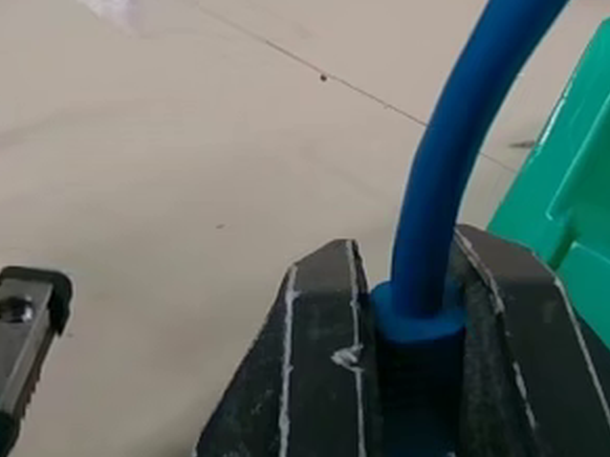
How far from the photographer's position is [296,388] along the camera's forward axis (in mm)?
68

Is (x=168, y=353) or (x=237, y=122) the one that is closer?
(x=168, y=353)

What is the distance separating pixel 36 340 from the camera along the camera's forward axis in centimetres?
14.2

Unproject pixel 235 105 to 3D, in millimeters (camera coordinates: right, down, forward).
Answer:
(-26, -46, 310)

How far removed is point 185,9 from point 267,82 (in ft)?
0.292

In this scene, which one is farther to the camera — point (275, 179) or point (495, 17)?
point (275, 179)

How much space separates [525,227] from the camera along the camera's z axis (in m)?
0.152

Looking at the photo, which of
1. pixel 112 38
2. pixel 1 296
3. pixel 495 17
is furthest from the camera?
pixel 112 38

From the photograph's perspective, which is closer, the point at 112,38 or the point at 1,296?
the point at 1,296

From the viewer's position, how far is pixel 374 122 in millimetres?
296

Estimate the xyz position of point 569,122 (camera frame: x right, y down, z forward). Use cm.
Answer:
(4.9, -2.0, 15.3)

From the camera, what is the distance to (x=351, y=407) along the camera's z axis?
0.215 feet

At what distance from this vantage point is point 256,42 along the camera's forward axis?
0.358m

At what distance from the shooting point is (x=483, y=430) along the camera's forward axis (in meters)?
0.072

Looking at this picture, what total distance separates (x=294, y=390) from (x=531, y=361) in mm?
20

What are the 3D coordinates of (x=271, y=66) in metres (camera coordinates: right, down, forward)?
(-0.014, -0.067, 0.337)

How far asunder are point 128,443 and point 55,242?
80 millimetres

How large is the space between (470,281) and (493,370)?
0.044 ft

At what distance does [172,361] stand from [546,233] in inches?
3.75

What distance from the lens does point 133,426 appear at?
0.605ft

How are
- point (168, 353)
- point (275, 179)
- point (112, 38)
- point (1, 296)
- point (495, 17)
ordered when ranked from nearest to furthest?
1. point (495, 17)
2. point (1, 296)
3. point (168, 353)
4. point (275, 179)
5. point (112, 38)

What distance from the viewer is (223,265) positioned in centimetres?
23.1
